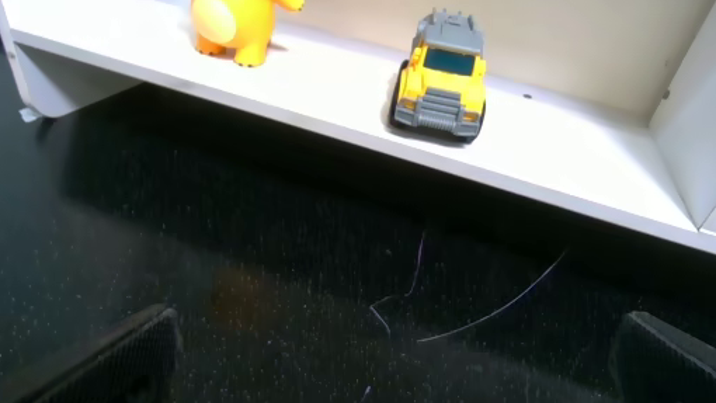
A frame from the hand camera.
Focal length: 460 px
Q1. What's the distance to pixel [668, 25] from the camera position?
A: 224 millimetres
B: 645 millimetres
C: 380 millimetres
A1. C

Q2. At what distance from the camera does pixel [327, 128] appear?
A: 203 millimetres
B: 509 millimetres
C: 128 millimetres
D: 321 millimetres
A2. D

Q3. Which is further off, pixel [135, 169] or pixel [131, 80]?
A: pixel [131, 80]
B: pixel [135, 169]
A3. A

Q4. From this vantage point, how far off is pixel [378, 274]?
A: 331 millimetres
B: 180 millimetres
C: 608 millimetres
A4. A

